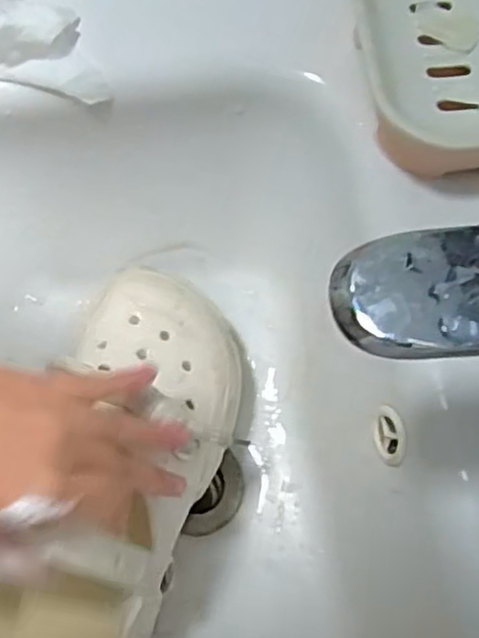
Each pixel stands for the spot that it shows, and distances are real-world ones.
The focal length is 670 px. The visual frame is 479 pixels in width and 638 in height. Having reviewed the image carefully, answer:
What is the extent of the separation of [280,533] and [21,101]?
30.9 centimetres

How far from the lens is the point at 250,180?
0.447m

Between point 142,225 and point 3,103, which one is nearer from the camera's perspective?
point 3,103

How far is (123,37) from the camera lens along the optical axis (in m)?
0.405

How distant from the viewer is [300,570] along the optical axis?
41.2 cm

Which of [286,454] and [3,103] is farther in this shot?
[286,454]

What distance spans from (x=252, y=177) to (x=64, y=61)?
14.2 cm

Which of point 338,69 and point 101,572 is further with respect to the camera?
point 338,69

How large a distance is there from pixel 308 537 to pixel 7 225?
0.275m

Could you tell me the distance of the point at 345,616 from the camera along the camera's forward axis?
0.377 metres

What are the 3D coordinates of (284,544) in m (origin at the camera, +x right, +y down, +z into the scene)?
(0.026, 0.135, 0.420)

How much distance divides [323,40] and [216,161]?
0.338 feet

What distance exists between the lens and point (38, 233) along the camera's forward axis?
44.6cm

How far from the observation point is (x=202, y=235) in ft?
1.539

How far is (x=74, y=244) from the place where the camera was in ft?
1.497

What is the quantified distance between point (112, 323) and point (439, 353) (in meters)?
0.234

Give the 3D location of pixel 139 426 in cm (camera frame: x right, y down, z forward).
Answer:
(-4.7, 4.9, 31.2)

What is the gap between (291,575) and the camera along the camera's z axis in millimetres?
411

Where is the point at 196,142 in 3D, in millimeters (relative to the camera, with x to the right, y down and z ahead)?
(-28, -117, 434)

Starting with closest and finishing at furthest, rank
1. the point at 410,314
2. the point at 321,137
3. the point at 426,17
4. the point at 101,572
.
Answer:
the point at 410,314 → the point at 101,572 → the point at 426,17 → the point at 321,137

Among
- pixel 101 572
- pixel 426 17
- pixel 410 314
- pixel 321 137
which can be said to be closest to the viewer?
pixel 410 314

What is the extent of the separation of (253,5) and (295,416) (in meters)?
0.257

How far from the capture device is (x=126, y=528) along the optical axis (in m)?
0.301
